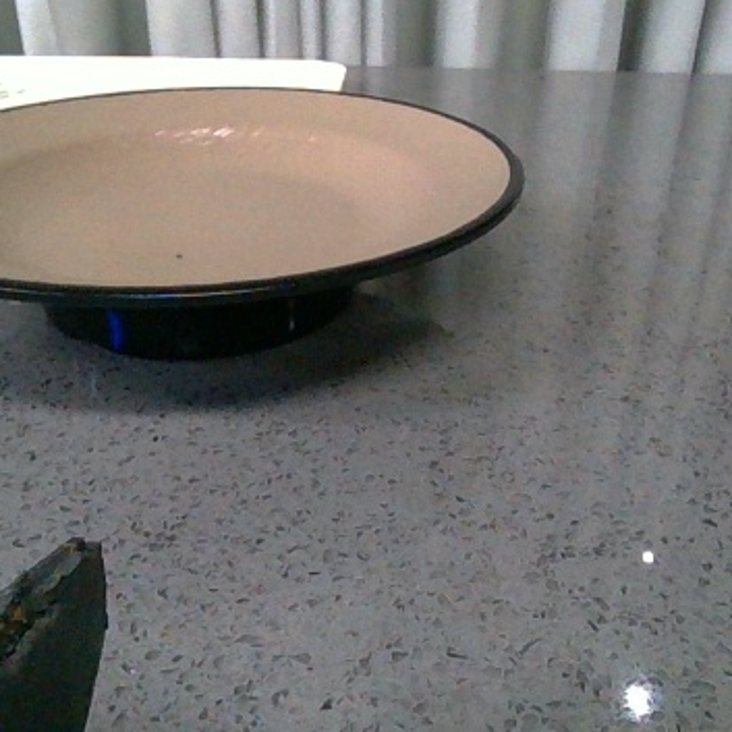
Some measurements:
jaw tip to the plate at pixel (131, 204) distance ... 26.3 cm
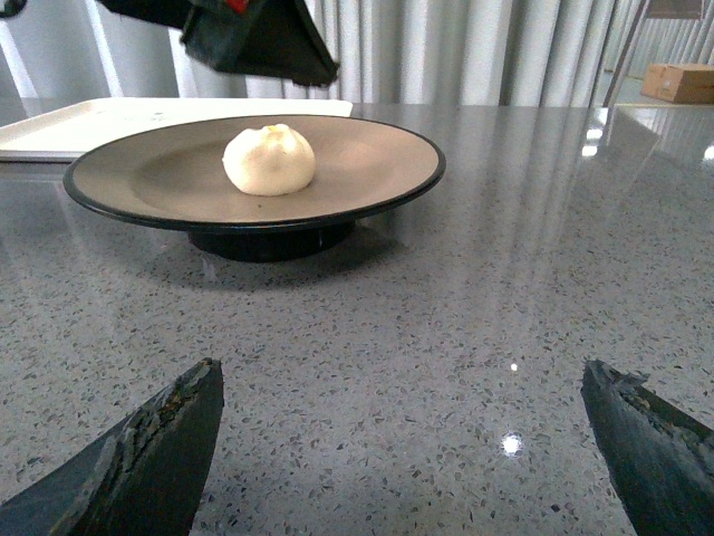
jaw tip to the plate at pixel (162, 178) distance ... 25.4 cm
